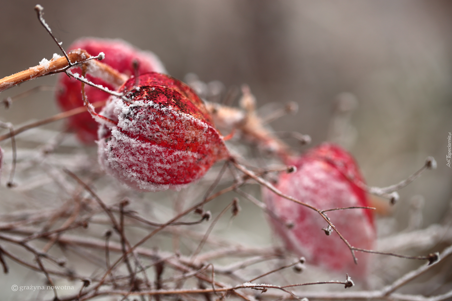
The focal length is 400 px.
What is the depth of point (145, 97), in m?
0.111
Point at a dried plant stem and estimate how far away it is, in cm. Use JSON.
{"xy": [351, 247], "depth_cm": 12.4}
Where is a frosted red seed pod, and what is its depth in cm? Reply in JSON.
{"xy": [325, 193], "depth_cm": 15.2}
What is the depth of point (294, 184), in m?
0.156
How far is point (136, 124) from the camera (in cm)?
10.9
